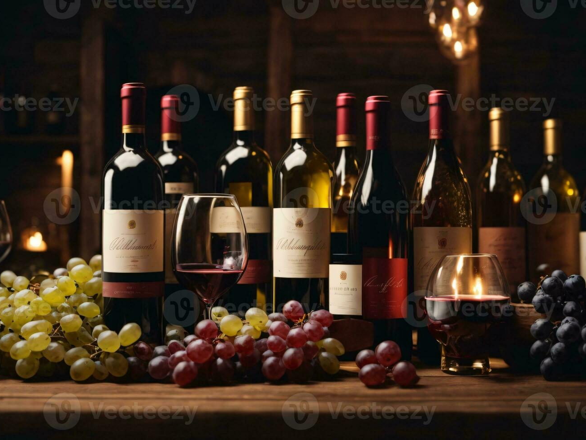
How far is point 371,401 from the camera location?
2.52 ft

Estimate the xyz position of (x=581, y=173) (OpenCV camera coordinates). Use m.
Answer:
(1.13, -0.18, 2.60)

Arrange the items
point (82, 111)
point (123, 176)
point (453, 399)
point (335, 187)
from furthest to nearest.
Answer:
point (82, 111) > point (335, 187) > point (123, 176) > point (453, 399)

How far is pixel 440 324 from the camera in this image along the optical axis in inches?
36.8

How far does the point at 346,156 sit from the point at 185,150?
5.03 feet

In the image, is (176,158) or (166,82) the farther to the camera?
(166,82)

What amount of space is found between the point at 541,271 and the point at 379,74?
153 cm

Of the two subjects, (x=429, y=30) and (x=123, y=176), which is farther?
(x=429, y=30)

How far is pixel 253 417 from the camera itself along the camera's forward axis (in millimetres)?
717

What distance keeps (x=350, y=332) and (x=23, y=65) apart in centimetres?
227

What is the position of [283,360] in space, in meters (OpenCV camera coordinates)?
(-0.01, 0.19, 0.86)

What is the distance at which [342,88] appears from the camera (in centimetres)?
277

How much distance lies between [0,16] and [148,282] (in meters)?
2.24

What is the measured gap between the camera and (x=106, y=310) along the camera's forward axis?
3.19 ft

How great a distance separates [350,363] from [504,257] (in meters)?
0.43

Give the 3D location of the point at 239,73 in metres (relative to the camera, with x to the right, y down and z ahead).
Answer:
(-0.23, -0.63, 2.78)

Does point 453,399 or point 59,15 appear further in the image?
point 59,15

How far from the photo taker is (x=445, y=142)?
1.16 meters

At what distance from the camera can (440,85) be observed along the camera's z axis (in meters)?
2.76

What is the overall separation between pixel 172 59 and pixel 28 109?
0.63 metres

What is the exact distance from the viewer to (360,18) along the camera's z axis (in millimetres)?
2775

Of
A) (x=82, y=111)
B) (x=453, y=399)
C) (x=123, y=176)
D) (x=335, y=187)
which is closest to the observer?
(x=453, y=399)

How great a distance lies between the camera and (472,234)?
119cm
